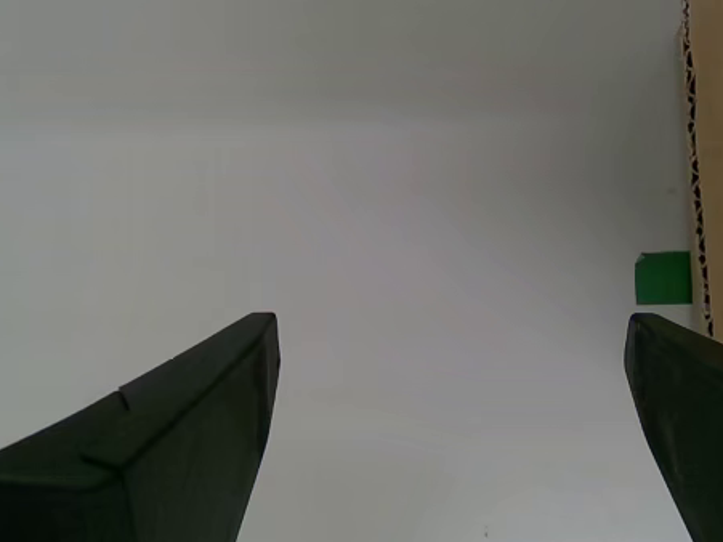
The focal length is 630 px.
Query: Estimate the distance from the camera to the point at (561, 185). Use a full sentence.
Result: The distance from the camera to the point at (561, 185) is 30.9 cm.
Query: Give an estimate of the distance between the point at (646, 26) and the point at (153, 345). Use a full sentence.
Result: The point at (153, 345) lies at a distance from the point at (646, 26) of about 30.7 cm.
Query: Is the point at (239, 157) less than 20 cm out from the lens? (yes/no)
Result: no
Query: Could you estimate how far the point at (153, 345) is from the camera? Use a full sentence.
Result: From the viewpoint of this photo, the point at (153, 345) is 34.4 cm away.
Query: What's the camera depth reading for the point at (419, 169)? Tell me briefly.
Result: The scene depth at the point at (419, 169) is 32.4 cm.
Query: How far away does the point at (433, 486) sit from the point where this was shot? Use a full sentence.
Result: In camera coordinates, the point at (433, 486) has a depth of 31.3 cm.
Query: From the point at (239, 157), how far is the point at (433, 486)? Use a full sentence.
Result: The estimated distance from the point at (433, 486) to the point at (239, 157) is 19.8 cm.
